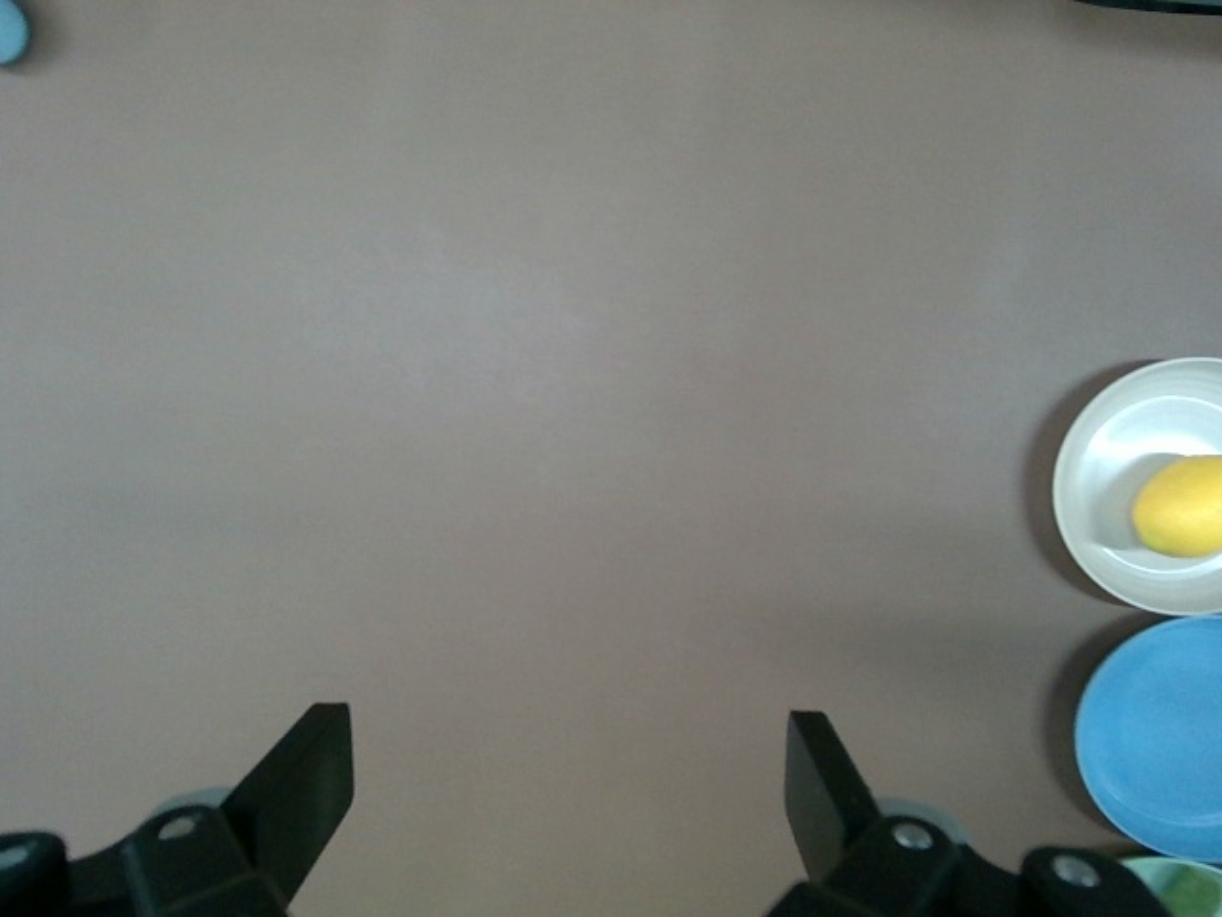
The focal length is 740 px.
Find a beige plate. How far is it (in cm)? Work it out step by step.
Pixel: (1098, 480)
Endpoints: (1137, 369), (1137, 606)
Span in pixels = 606 - 369 = 237 px
Physical span ~ 18.4 cm
Depth = focal length * physical span / span in pixels = 740 * 18.4 / 237 = 57.5 cm
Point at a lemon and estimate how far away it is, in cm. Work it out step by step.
Pixel: (1182, 505)
Endpoints: (1176, 461), (1176, 556)
Span in pixels = 556 - 461 = 95 px
Physical span ~ 7.0 cm
Depth = focal length * physical span / span in pixels = 740 * 7.0 / 95 = 54.5 cm
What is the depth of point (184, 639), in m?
0.669
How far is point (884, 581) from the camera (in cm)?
60.7
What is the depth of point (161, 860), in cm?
10.2
